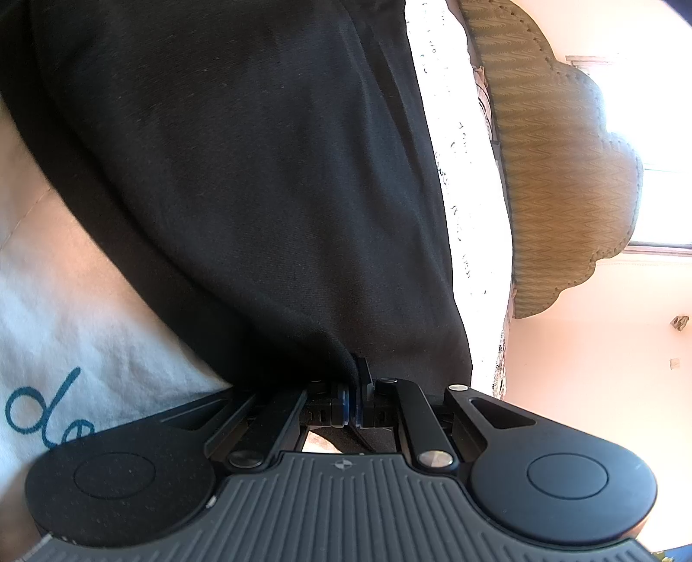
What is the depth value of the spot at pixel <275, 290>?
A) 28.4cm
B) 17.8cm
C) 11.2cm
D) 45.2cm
C)
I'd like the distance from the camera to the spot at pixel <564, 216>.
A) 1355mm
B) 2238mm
A)
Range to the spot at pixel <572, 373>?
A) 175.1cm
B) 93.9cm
A)
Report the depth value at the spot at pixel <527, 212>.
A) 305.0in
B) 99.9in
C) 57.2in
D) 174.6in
C)
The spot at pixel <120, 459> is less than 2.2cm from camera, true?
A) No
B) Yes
A)
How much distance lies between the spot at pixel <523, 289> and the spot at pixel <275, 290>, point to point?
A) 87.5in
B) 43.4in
A)
